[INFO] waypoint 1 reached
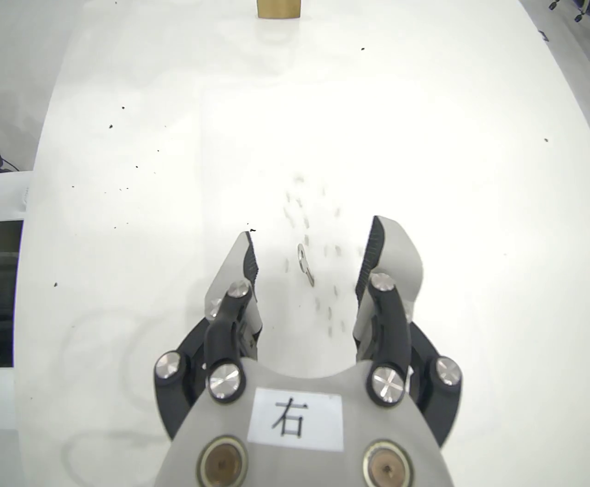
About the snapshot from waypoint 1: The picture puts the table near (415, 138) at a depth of 192 mm.
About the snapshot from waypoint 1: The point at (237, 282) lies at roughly 91 mm from the camera.
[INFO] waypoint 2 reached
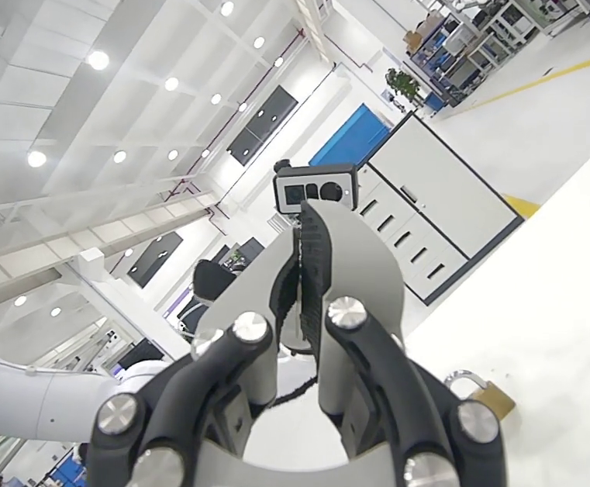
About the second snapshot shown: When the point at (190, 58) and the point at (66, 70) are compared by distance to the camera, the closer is the point at (66, 70).
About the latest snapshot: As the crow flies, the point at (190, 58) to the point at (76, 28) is 1960 mm.
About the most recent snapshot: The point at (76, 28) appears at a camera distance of 3118 mm.
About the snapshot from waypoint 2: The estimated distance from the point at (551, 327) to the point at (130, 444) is 432 mm.
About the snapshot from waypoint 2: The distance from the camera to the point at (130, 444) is 67 mm.
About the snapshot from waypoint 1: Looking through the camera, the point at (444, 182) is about 184 mm away.
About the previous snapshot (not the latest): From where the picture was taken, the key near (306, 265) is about 160 mm away.
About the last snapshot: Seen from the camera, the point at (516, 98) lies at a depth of 3999 mm.
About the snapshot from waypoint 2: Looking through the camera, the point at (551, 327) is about 383 mm away.
